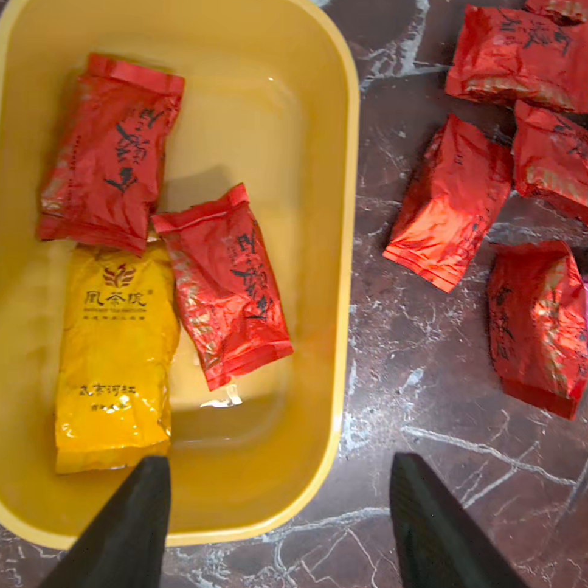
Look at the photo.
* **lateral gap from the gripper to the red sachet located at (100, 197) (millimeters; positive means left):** 91
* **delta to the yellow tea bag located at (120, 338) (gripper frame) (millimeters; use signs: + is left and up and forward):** 79, -45, 98
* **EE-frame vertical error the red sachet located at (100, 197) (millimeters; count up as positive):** 12
